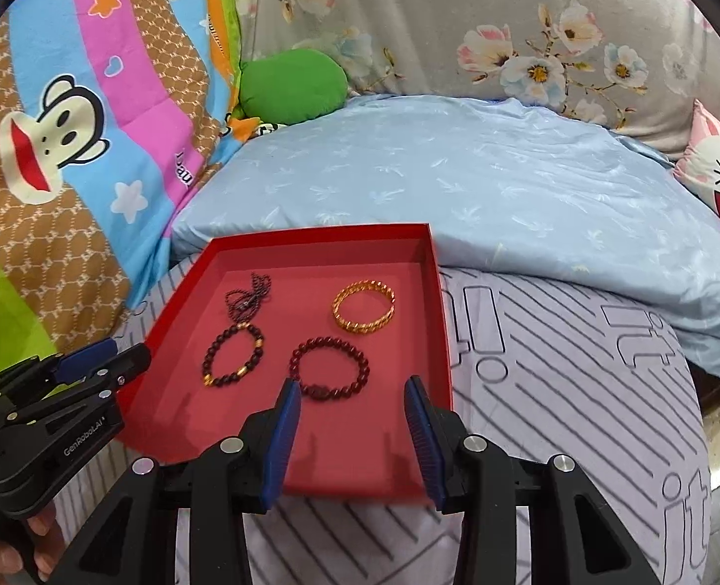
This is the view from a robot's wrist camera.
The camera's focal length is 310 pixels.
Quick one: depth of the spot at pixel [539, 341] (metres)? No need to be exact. 0.23 metres
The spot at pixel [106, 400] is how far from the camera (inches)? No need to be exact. 4 inches
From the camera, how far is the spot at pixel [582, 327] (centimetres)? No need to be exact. 23 centimetres
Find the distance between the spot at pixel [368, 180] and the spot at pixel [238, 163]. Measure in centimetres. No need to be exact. 31 centimetres
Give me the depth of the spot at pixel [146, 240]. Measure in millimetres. 361 millimetres
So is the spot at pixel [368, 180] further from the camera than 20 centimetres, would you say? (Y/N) Y
